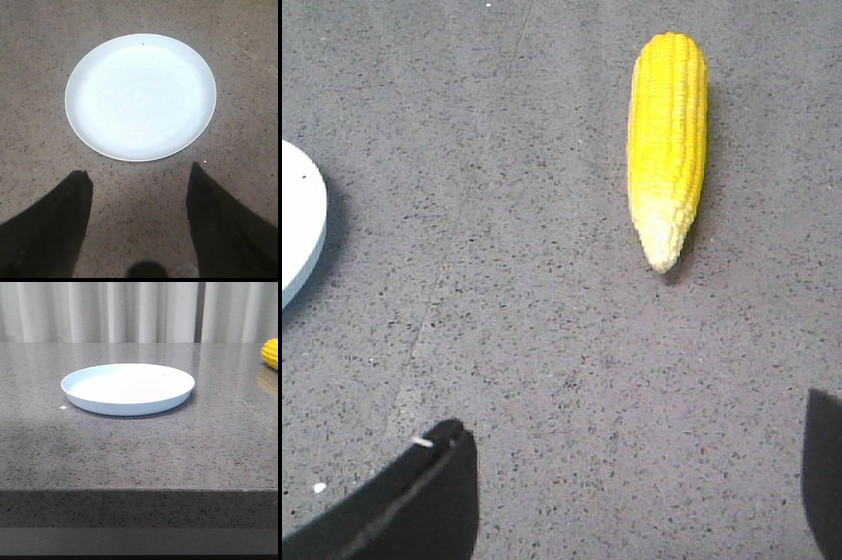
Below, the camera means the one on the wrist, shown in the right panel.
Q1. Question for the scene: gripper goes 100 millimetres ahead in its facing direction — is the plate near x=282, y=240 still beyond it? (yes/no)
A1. Yes

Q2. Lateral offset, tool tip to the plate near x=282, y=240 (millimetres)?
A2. 205 millimetres to the left

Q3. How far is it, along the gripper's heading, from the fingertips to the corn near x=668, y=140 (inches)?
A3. 10.4 inches

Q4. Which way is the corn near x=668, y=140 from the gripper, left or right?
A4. Right

